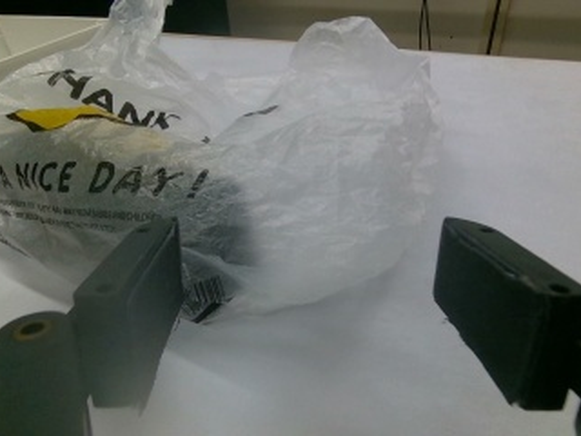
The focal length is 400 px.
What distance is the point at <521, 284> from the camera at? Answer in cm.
Somewhere near 7.0 cm.

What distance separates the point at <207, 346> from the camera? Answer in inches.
It's 7.3 in away.

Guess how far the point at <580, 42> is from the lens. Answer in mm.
1237 mm or so.

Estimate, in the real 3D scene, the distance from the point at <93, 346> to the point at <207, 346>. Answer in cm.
About 12.6 cm, straight-line.

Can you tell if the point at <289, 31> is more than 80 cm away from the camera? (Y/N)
Y

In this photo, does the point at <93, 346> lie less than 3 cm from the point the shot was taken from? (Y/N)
N

